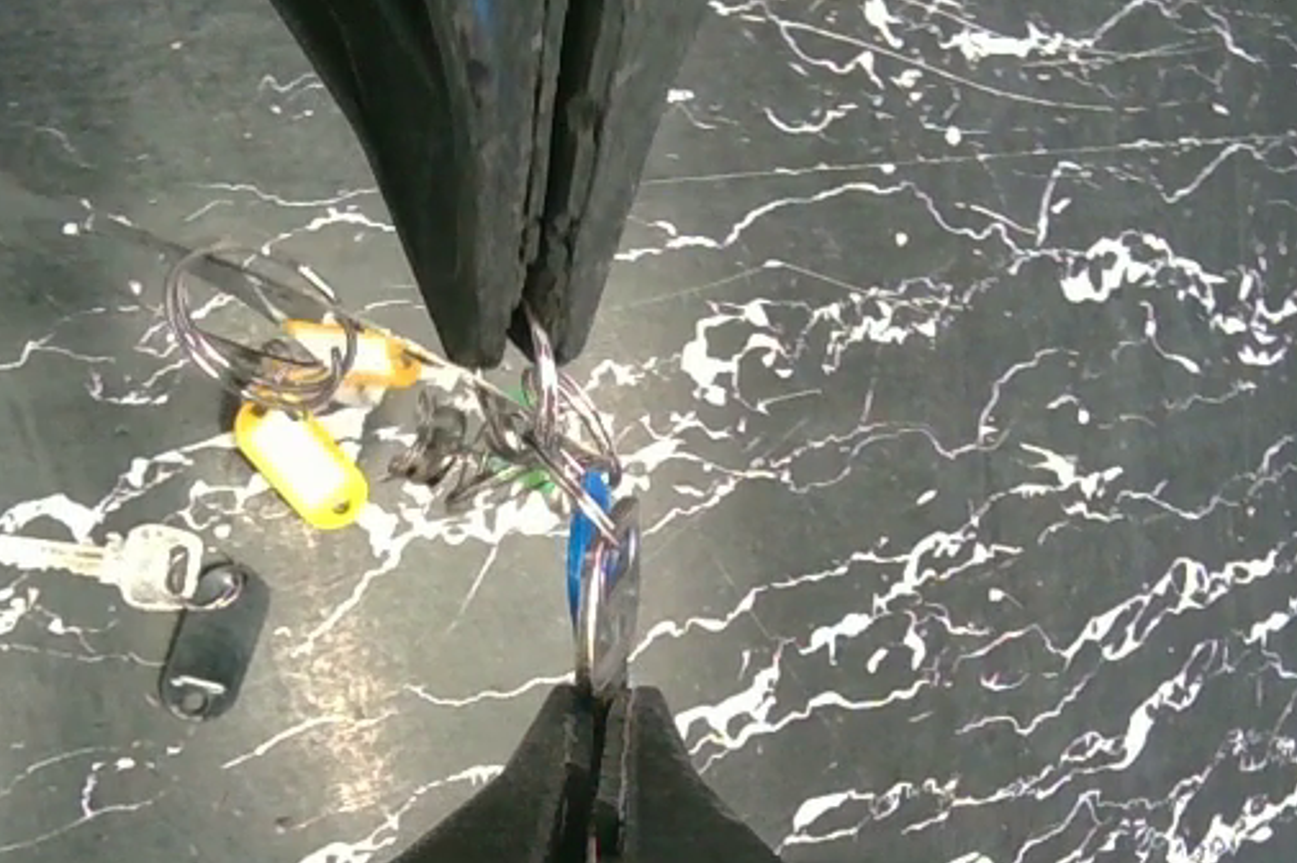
Input: To slide the silver key near (127, 563) toward the blue-headed key near (581, 543), which way do I push it, left or right, from the camera's view?
(a) right
(b) left
Output: a
Input: If the frame were rotated by one half-turn, where would the blue-headed key near (581, 543) sit relative to the yellow-headed key near (299, 471), right or left?
(a) right
(b) left
Output: b
Input: Would the silver key near (127, 563) be cut away before the middle if you cropped the photo bit by bit from its right side?
(a) no
(b) yes
Output: a
Input: Which vertical edge of the frame is the closest one to the yellow-headed key near (299, 471), right or left?
(a) right
(b) left
Output: b
